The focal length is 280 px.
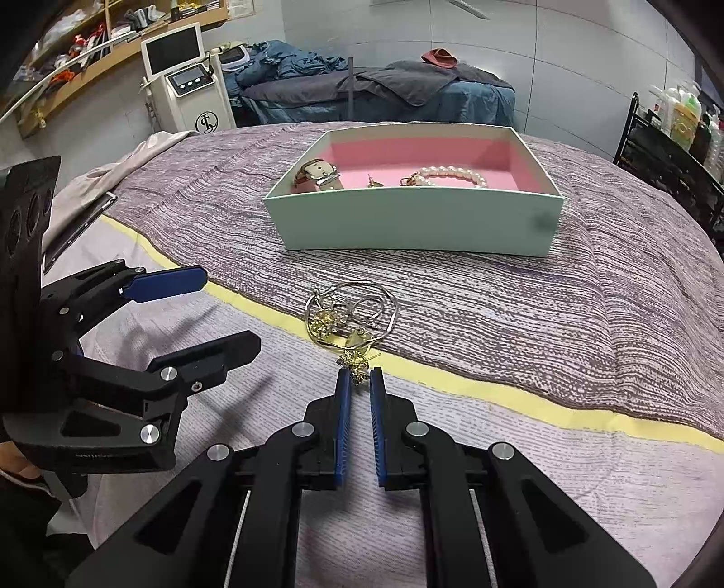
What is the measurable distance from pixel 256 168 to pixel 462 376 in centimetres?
36.4

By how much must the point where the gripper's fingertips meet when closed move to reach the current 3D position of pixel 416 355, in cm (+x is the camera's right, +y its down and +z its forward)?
(2.7, -1.1, 0.6)

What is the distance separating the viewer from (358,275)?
17.9 cm

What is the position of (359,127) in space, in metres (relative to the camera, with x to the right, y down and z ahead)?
(-0.002, -0.187, 0.249)

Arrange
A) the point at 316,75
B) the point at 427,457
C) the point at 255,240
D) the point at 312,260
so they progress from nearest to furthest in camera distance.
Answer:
the point at 427,457
the point at 312,260
the point at 255,240
the point at 316,75

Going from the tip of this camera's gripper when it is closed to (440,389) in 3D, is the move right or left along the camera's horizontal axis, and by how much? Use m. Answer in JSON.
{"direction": "right", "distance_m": 0.035}

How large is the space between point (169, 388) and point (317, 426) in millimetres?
56

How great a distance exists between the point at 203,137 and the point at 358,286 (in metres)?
0.676

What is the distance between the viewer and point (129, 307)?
186 millimetres

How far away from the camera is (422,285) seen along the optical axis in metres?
0.164

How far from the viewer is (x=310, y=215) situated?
180 millimetres

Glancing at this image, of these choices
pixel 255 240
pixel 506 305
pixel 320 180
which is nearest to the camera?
pixel 506 305

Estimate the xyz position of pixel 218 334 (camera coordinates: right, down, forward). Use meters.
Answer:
(-0.093, 0.019, 0.164)

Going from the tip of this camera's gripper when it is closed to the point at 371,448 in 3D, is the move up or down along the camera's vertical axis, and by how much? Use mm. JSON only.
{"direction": "down", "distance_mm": 25}

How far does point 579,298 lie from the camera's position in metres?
0.133

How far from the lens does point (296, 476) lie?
6.2 cm

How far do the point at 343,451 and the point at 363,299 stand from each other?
10.3 centimetres

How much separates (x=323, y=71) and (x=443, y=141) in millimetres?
1632

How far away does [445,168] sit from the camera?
24.2cm

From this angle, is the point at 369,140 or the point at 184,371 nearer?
the point at 184,371

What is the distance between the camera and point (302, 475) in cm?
6.3

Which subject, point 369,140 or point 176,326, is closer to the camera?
point 176,326

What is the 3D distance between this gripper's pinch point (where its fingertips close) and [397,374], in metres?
0.016

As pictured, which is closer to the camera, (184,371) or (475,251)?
(184,371)

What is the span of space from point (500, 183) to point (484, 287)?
0.465 feet

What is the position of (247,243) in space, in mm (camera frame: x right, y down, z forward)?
(-101, -55, 227)

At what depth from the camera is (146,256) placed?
234 millimetres
